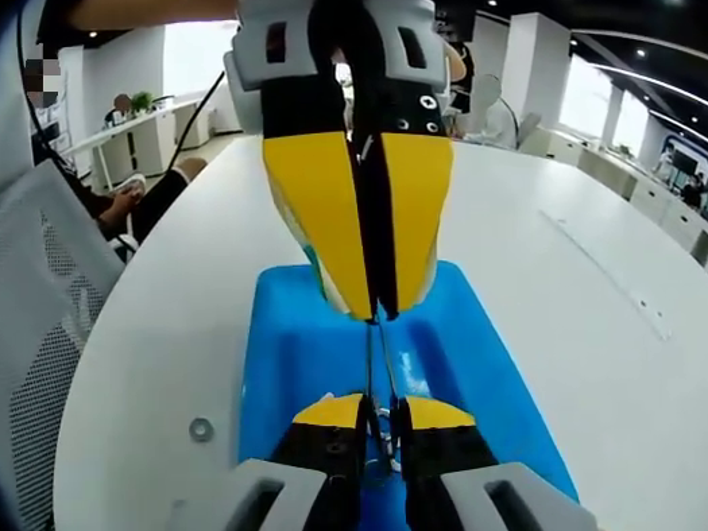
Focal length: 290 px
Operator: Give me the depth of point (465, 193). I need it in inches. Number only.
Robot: 16.3
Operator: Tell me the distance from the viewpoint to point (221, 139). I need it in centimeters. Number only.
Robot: 372.7
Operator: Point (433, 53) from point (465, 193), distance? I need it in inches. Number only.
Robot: 14.5
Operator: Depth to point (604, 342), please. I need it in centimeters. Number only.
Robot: 17.7
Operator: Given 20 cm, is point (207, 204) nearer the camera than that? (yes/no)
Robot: no
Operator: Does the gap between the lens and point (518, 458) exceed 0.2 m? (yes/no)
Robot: no
